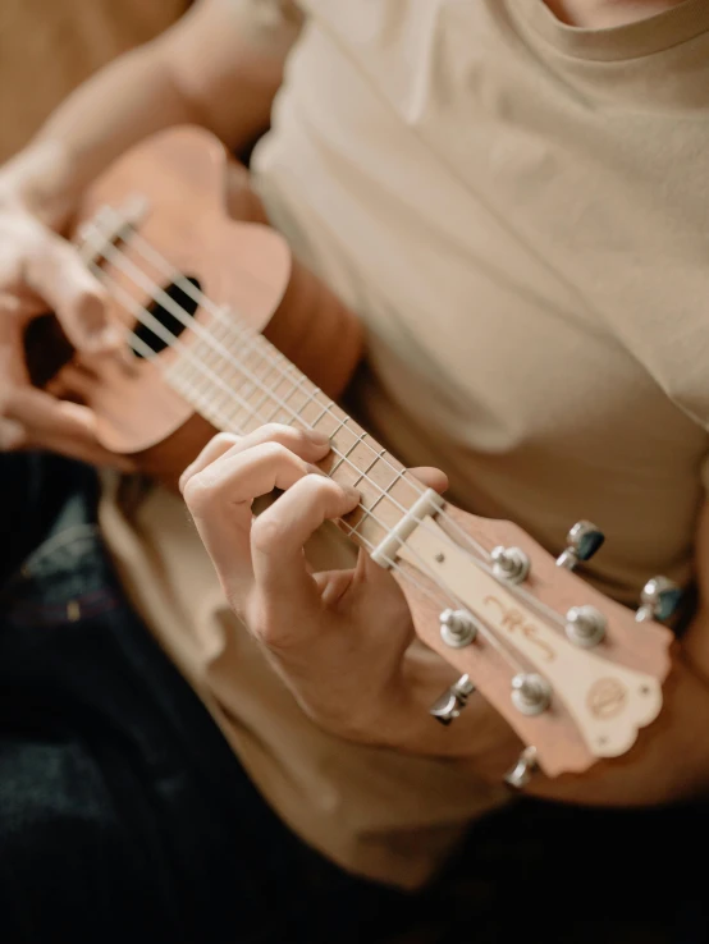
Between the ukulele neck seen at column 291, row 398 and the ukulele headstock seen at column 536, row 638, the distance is 6.8 inches.
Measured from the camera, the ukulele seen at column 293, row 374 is 25.3 inches away.
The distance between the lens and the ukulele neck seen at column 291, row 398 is 24.6 inches.
